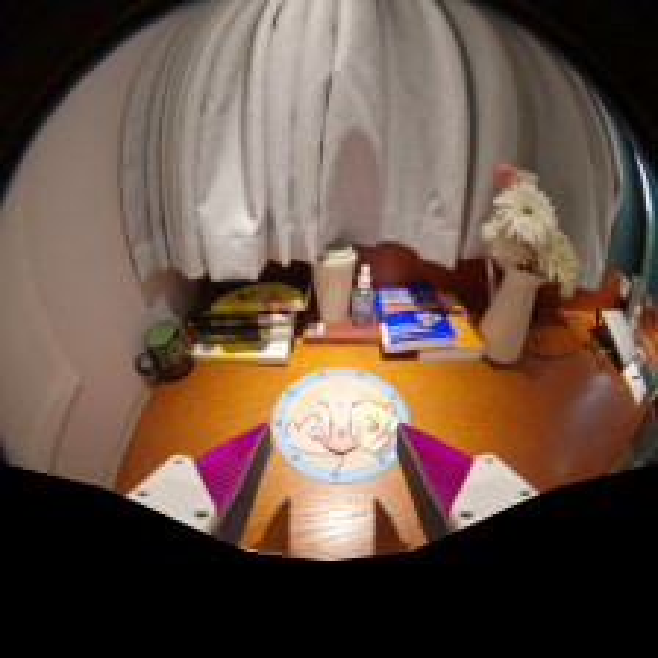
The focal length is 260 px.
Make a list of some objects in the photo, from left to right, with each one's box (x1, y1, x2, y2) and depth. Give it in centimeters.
dark green mug: [135, 320, 194, 382], 41.6 cm
black book: [188, 311, 297, 332], 50.0 cm
yellow book: [191, 341, 291, 364], 49.3 cm
black book: [191, 267, 311, 323], 53.1 cm
black book: [191, 326, 294, 344], 50.3 cm
round cartoon placemat: [273, 367, 408, 482], 35.3 cm
red book: [303, 311, 379, 344], 54.0 cm
white tumbler cup: [314, 241, 358, 323], 46.0 cm
clear spray bottle: [352, 264, 373, 329], 49.4 cm
blue book: [376, 282, 455, 352], 52.2 cm
yellow book: [417, 291, 485, 361], 46.8 cm
white vase: [479, 267, 546, 364], 43.4 cm
white flower: [482, 220, 535, 267], 33.6 cm
white flower: [494, 182, 558, 247], 27.0 cm

